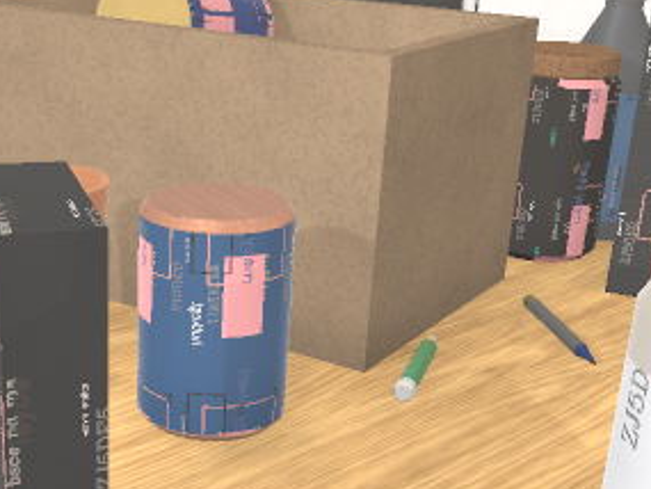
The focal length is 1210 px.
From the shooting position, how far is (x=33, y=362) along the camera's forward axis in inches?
14.86

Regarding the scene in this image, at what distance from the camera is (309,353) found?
26.78 inches

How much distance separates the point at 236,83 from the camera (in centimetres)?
66.3

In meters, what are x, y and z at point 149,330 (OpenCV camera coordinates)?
(-0.083, 0.040, 0.566)

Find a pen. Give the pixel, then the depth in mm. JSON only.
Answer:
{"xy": [558, 327], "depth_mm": 730}

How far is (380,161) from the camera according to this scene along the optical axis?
631 mm

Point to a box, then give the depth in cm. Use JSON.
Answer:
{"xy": [46, 398], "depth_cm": 38.3}

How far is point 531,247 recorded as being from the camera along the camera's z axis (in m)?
0.865

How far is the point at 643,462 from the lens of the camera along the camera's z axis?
0.410 metres

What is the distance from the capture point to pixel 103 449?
396 mm

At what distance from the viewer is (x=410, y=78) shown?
637mm
